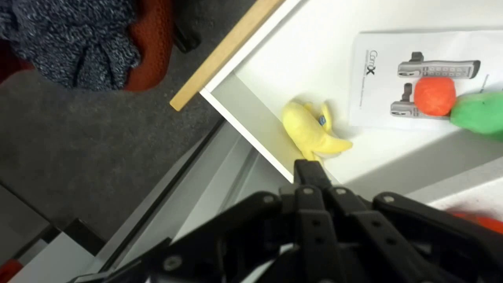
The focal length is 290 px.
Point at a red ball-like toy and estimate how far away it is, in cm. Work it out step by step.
Location: (435, 96)
Edges: (435, 77), (435, 116)
Size in pixels = 116 - 77 = 39 px
Real size ≈ 5.3 cm
Depth = focal length * real size / size in pixels = 290 * 5.3 / 39 = 39.4 cm
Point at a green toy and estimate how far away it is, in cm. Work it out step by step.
Location: (481, 112)
Edges: (476, 92), (476, 133)
Size in pixels = 133 - 92 = 41 px
Real size ≈ 5.4 cm
Depth = focal length * real size / size in pixels = 290 * 5.4 / 41 = 38.2 cm
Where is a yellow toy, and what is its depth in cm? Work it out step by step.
Location: (302, 131)
Edges: (296, 98), (330, 156)
Size in pixels = sqrt((330 - 296)^2 + (156 - 98)^2) = 67 px
Real size ≈ 12.0 cm
Depth = focal length * real size / size in pixels = 290 * 12.0 / 67 = 51.9 cm
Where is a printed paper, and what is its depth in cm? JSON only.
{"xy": [377, 105], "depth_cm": 46.5}
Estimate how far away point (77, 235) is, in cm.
242.5
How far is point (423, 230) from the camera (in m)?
0.107
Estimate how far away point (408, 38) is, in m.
0.396
